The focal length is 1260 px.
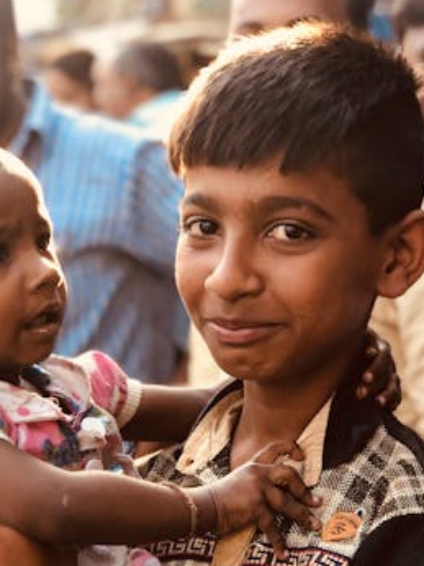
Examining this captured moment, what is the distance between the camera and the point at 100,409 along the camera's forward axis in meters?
1.86

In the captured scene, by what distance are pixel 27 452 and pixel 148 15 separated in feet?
58.7

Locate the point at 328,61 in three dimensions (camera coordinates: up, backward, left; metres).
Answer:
(0.28, -1.62, -0.15)

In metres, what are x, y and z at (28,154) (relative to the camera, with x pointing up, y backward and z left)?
(0.37, -3.62, 0.52)

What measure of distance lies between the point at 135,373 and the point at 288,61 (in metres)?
2.04

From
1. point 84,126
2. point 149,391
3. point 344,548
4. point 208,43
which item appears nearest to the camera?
point 344,548

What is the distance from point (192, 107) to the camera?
1.65m

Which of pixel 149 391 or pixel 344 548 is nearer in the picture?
pixel 344 548

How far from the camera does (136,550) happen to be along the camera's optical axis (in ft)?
5.61

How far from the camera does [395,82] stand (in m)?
1.65

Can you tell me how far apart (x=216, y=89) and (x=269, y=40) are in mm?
138

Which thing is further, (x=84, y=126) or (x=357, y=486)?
(x=84, y=126)

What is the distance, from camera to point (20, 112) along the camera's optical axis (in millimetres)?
3687

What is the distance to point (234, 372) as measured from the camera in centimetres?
161

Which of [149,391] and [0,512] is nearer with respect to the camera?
[0,512]

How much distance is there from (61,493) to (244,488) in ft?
0.76

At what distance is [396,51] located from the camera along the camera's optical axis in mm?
1723

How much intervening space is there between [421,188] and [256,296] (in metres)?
0.30

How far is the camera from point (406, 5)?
364 centimetres

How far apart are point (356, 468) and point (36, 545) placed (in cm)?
41

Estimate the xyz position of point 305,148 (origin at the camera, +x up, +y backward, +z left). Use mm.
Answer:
(163, -1544, -113)

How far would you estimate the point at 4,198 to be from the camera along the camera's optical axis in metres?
1.75

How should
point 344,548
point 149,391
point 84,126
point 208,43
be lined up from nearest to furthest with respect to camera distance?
point 344,548, point 149,391, point 84,126, point 208,43
